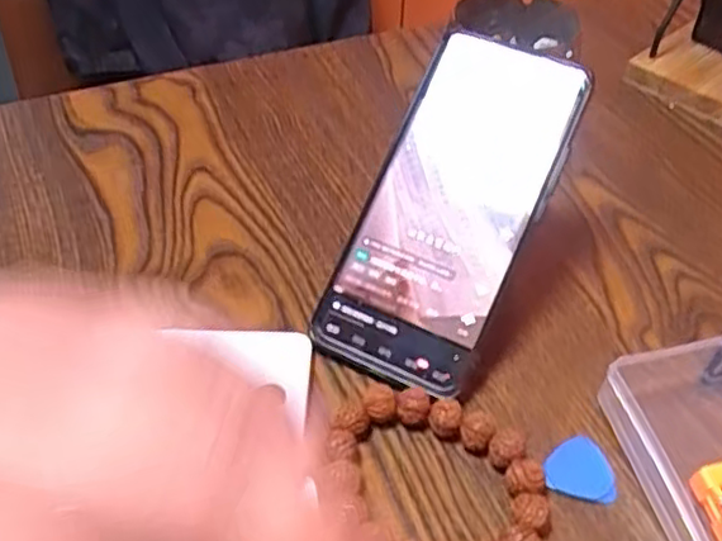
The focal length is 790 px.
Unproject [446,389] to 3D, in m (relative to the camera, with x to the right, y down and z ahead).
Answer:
(0.037, 0.051, 0.337)

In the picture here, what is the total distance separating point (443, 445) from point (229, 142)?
0.241m

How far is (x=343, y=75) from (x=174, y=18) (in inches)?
19.99

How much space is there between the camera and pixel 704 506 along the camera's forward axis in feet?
0.995

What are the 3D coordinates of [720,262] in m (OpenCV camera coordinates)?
(0.192, -0.004, 0.414)

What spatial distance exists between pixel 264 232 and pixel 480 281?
0.138 meters

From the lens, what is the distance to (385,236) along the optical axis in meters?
0.361

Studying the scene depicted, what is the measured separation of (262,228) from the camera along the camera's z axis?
0.429 meters

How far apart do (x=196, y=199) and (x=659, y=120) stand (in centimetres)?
30.3

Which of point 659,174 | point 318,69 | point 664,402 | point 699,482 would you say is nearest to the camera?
point 699,482

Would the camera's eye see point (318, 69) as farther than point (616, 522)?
Yes

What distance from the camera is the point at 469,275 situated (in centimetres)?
34.4

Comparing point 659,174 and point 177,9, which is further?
point 177,9

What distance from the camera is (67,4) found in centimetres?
91.5

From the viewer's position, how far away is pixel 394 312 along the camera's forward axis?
13.85 inches

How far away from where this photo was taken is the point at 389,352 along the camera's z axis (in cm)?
34.8

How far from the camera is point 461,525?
0.994ft

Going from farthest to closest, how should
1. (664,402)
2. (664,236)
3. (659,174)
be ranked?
(659,174) → (664,236) → (664,402)

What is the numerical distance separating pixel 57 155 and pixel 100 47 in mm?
533

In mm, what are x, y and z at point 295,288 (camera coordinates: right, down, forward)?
(-33, 9, 398)

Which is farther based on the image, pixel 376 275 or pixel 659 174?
pixel 659 174

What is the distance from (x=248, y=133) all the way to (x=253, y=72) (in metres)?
0.070

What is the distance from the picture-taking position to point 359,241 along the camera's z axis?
0.366m
